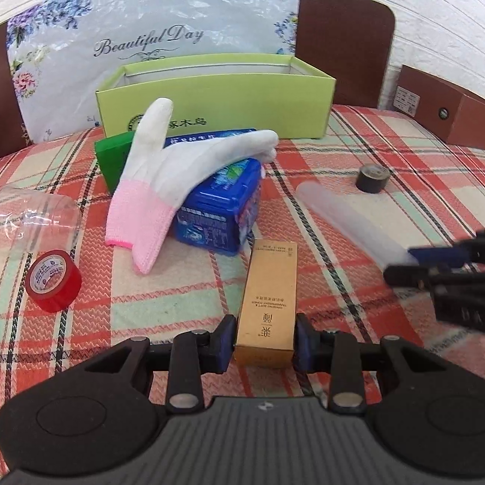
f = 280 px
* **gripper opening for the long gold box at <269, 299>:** 3 cm
